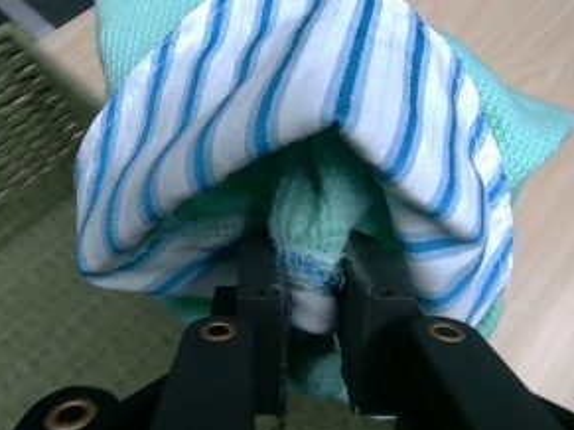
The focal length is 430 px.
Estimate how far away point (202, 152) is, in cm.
8.0
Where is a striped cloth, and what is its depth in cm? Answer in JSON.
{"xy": [273, 75], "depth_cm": 7.8}
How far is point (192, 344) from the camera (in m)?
0.07
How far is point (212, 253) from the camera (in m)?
0.11
